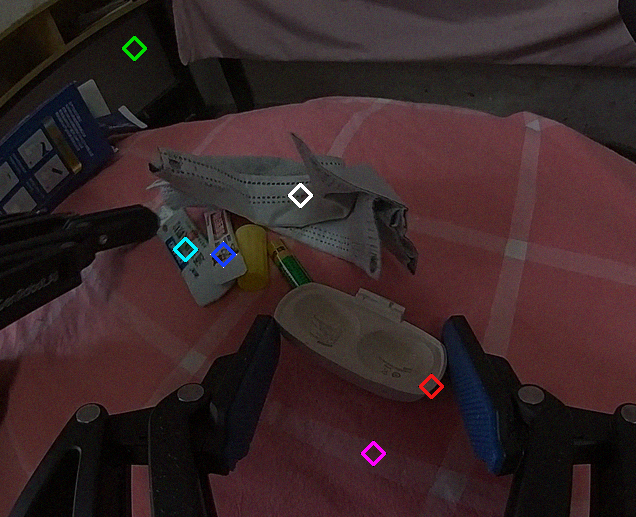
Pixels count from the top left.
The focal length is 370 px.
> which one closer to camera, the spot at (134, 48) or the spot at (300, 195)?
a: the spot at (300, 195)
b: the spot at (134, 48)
a
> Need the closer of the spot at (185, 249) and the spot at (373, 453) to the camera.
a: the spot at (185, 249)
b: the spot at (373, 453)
b
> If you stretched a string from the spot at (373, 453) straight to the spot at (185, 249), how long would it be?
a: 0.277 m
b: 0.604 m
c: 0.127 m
c
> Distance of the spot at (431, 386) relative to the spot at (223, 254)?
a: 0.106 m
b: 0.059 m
a
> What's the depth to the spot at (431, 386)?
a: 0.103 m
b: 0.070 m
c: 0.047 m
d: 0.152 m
a
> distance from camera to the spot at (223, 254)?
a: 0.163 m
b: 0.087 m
a
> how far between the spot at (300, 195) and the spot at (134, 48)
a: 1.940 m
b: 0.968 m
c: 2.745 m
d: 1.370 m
d
